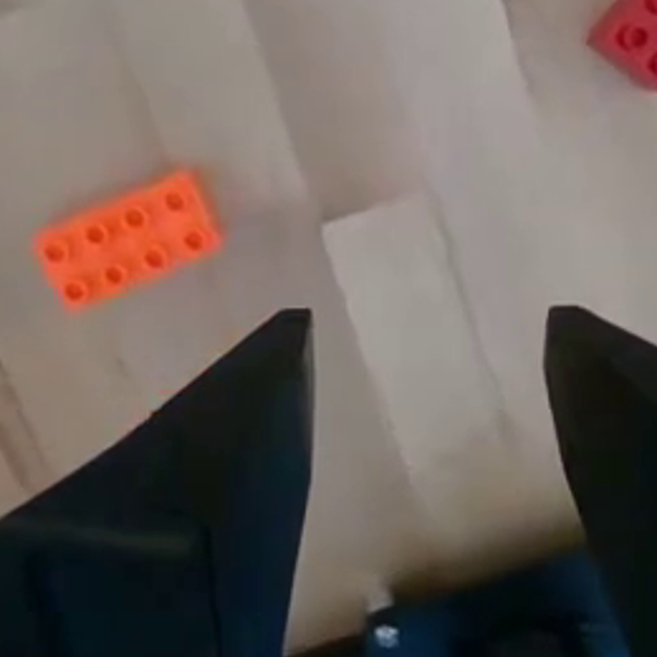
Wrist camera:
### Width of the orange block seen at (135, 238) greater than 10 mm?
yep

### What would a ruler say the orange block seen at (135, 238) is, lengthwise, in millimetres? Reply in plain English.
Looks like 65 mm.

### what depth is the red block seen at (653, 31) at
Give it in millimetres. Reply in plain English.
About 301 mm.

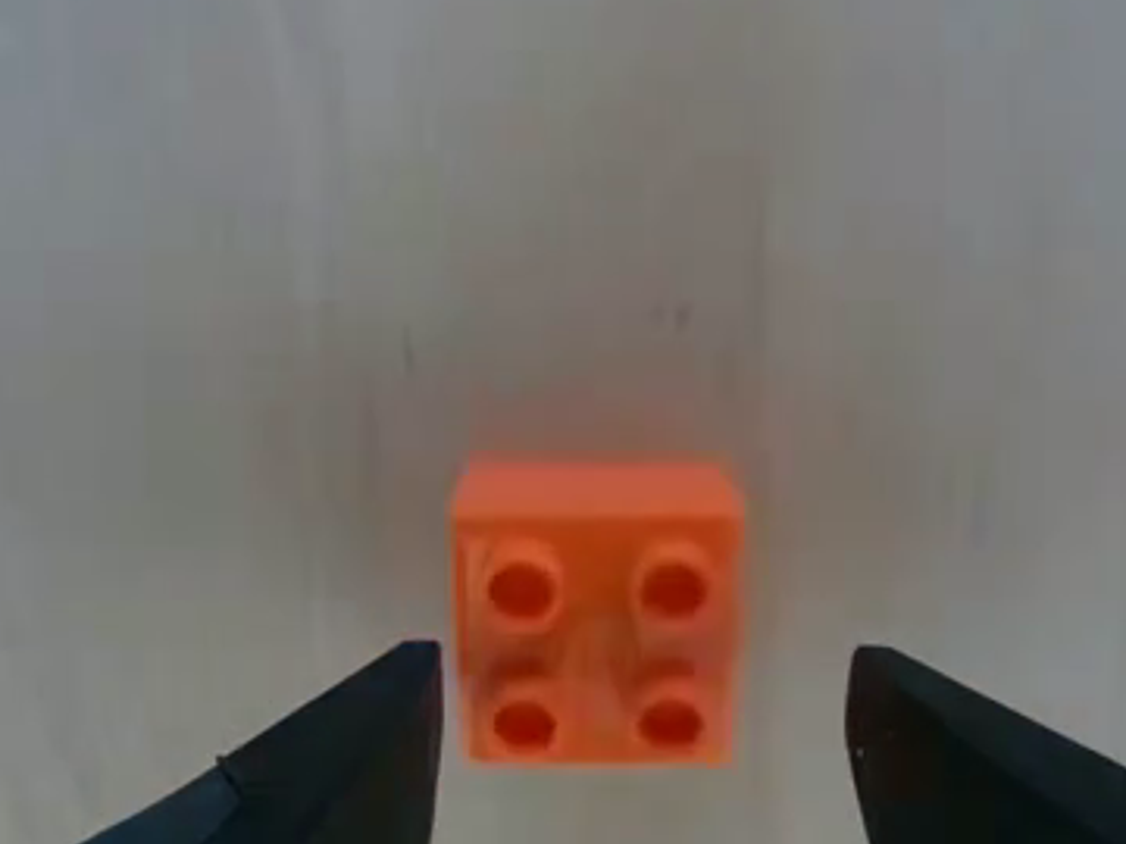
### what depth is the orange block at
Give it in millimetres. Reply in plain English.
About 107 mm.

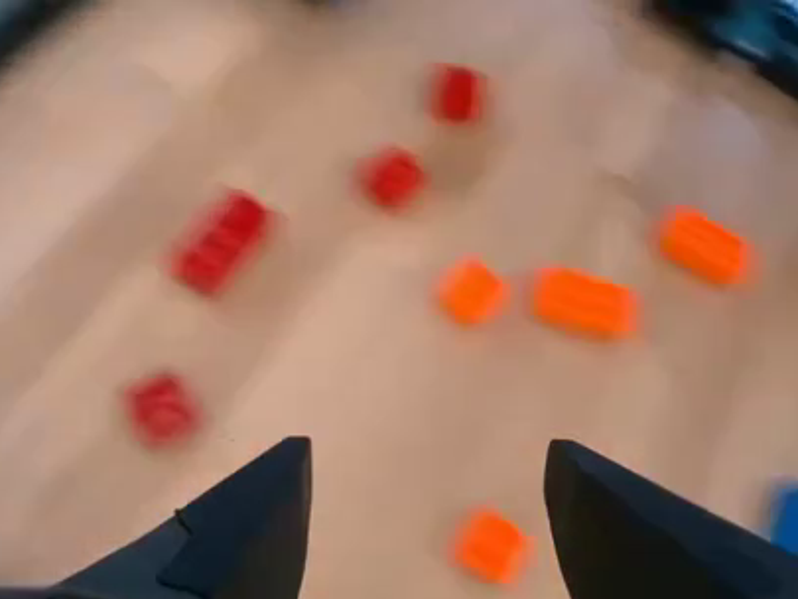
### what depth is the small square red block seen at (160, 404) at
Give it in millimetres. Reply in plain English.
About 339 mm.

